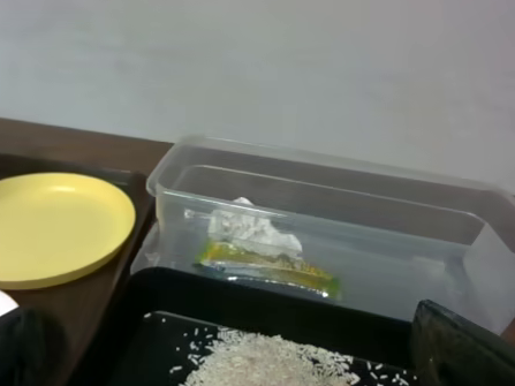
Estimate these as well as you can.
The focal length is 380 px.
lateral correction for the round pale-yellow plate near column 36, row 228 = left
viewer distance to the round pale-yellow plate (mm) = 381
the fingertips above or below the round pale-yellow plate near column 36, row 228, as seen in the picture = below
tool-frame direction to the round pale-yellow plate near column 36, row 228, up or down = down
